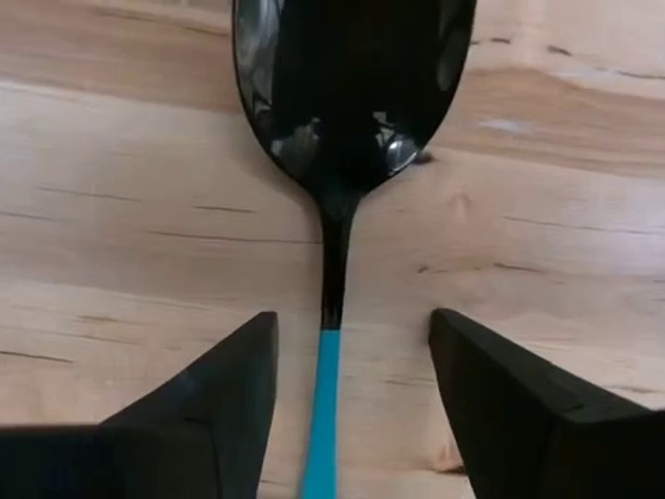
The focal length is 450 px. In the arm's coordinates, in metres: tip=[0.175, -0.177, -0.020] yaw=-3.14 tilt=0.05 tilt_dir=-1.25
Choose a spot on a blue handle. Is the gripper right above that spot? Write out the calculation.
Blue handle: at (324, 402)
Spot straight below the gripper: (356, 324)
Gap right in the image ≈ -0.007 m
Gap up in the image ≈ -0.021 m
Image right, in the arm's axes = (cos(yaw), sin(yaw)) = (cos(-3.14), sin(-3.14)) = (-1.000, -0.002)
Image up, in the arm's axes = (-sin(yaw), cos(yaw)) = (0.002, -1.000)
Move = gap right * image right + gap up * image up = -0.007 * (-1.000, -0.002) + (-0.021) * (0.002, -1.000) = (0.007, 0.021) m
Target = tip + move = (0.175, -0.177) + (0.007, 0.021) = (0.182, -0.156) m
Length of the move = sqrt(0.007^2 + 0.021^2) = 0.022 m
Lined up (within 0.02 m)? 0.022 >= 0.02, so no
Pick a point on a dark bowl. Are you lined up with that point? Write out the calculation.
Dark bowl: at (353, 83)
Spot straight below the gripper: (356, 324)
Gap right in the image ≈ -0.003 m
Gap up in the image ≈ 0.055 m
Image right, in the arm's axes = (cos(yaw), sin(yaw)) = (cos(-3.14), sin(-3.14)) = (-1.000, -0.002)
Image up, in the arm's axes = (-sin(yaw), cos(yaw)) = (0.002, -1.000)
Move = gap right * image right + gap up * image up = -0.003 * (-1.000, -0.002) + 0.055 * (0.002, -1.000) = (0.003, -0.055) m
Target = tip + move = (0.175, -0.177) + (0.003, -0.055) = (0.178, -0.232) m
Length of the move = sqrt(0.003^2 + (-0.055)^2) = 0.055 m
Lined up (within 0.02 m)? 0.055 >= 0.02, so no
